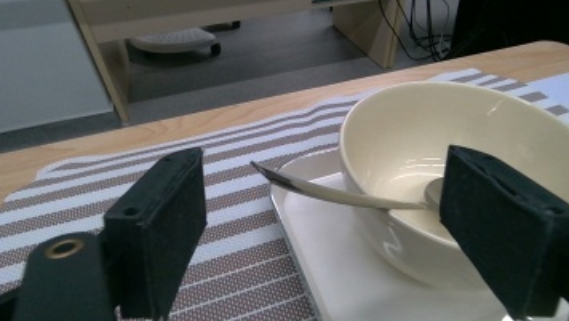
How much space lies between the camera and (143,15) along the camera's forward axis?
44.60 inches

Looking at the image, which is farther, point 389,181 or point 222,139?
point 222,139

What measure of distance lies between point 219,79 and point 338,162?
1.406 meters

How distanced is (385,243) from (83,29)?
1242mm

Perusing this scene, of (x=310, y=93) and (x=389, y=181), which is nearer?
(x=389, y=181)

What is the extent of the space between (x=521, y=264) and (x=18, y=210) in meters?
0.281

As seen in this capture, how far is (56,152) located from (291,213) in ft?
0.750

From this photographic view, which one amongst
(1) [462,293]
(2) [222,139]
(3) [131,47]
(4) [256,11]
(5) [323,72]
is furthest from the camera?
(3) [131,47]

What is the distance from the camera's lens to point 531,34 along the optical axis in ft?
3.656

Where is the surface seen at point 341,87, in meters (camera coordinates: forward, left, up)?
(0.370, -0.061, 0.079)

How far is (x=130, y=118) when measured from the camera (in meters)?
1.371

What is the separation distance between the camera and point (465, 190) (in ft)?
0.291

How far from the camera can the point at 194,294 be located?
187 millimetres

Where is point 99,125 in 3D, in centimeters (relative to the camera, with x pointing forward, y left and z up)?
(129.5, 68.9, 13.2)

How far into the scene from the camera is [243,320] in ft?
0.577

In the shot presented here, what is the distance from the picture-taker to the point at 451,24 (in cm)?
157.0

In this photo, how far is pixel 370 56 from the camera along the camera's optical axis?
166.7 centimetres

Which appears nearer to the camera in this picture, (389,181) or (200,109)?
(389,181)

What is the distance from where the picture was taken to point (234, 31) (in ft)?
6.378

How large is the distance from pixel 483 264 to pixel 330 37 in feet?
6.227

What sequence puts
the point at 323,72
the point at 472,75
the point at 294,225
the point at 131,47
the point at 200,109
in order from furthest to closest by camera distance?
1. the point at 131,47
2. the point at 323,72
3. the point at 200,109
4. the point at 472,75
5. the point at 294,225

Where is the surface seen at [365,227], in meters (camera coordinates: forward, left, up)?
(0.171, -0.040, -0.033)

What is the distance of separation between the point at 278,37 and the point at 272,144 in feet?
5.649
